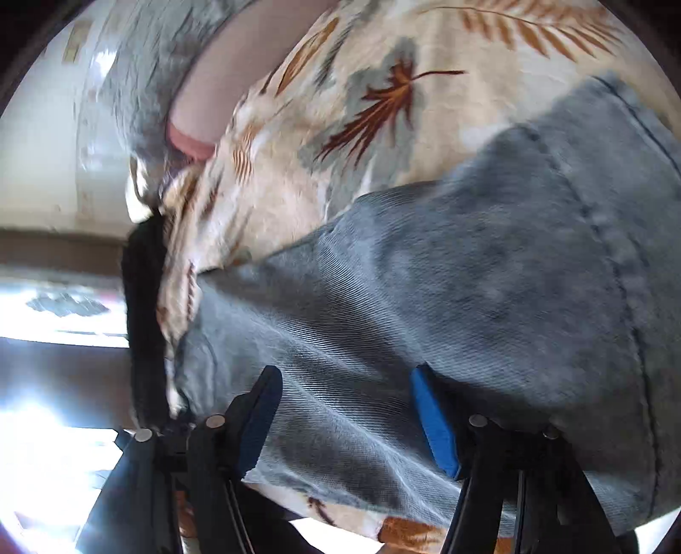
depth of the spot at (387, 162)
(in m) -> 0.141 meters
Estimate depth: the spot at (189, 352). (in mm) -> 322 millimeters
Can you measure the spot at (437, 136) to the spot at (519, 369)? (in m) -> 0.123 meters
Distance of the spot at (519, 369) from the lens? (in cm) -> 7.9 centimeters
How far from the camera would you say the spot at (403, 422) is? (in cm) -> 11.0 centimeters
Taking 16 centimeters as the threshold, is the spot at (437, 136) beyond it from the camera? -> no
